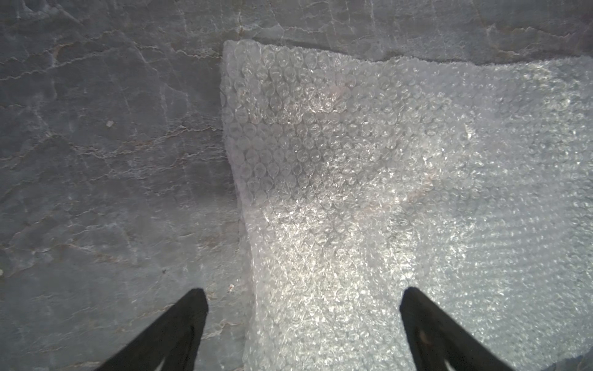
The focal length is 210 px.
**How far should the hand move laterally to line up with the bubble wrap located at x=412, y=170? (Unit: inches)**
right 4.0 inches

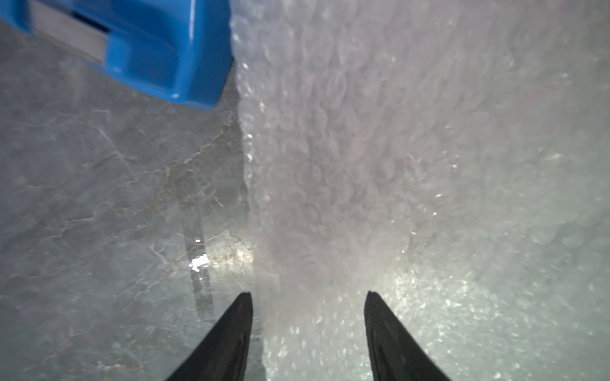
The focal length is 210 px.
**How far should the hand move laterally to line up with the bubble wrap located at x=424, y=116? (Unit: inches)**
right 2.1 inches

